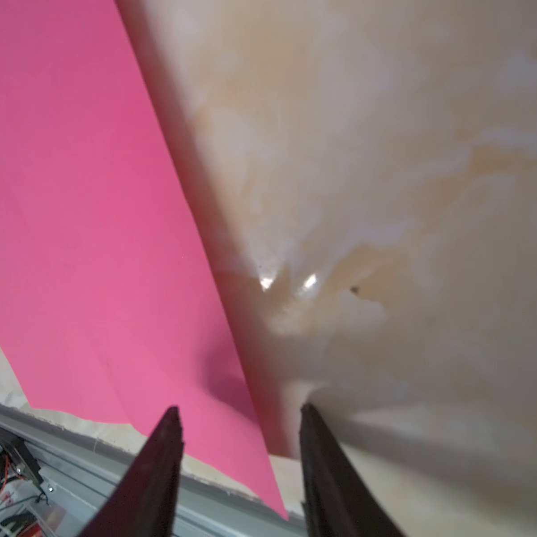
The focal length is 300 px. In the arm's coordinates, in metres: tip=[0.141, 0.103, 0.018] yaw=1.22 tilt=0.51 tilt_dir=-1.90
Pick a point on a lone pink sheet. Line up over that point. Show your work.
Lone pink sheet: pixel (42, 194)
Spot straight below the gripper: (262, 393)
Error right in the image ≈ -0.089 m
Error up in the image ≈ 0.056 m
Image right, in the arm's axes = (cos(yaw), sin(yaw)) = (cos(1.22), sin(1.22)) = (0.344, 0.939)
Image up, in the arm's axes = (-sin(yaw), cos(yaw)) = (-0.939, 0.344)
Move = error right · image right + error up · image up = -0.089 · (0.344, 0.939) + 0.056 · (-0.939, 0.344) = (-0.083, -0.064) m
Target = tip + move = (0.141, 0.103) + (-0.083, -0.064) = (0.058, 0.039) m
Length of the move = √((-0.083)² + (-0.064)²) = 0.105 m
Lined up before the move (within 0.02 m)? 0.105 ≥ 0.02, so no
